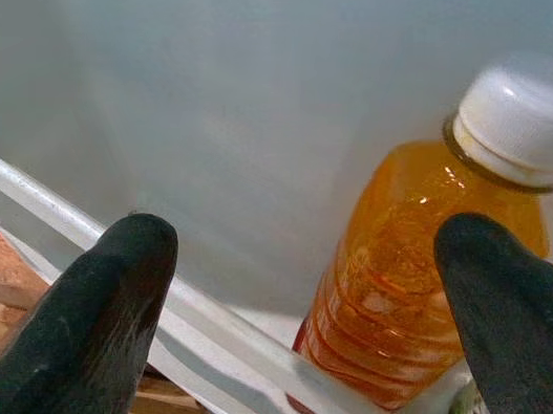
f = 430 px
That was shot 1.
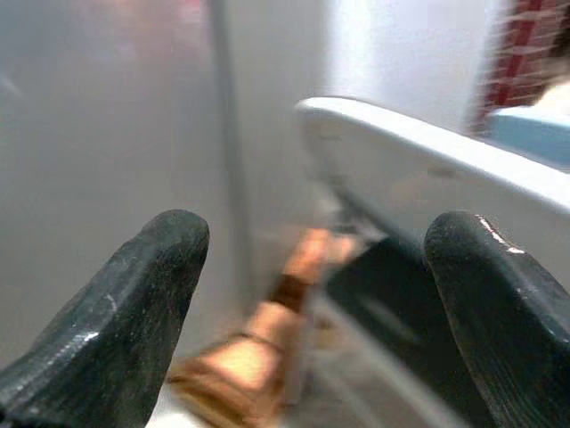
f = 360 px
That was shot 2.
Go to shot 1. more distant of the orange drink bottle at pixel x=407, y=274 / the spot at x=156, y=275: the orange drink bottle at pixel x=407, y=274
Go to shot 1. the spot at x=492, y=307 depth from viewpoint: 77 mm
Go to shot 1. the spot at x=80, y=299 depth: 64 mm
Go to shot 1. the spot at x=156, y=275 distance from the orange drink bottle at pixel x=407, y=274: 71 mm
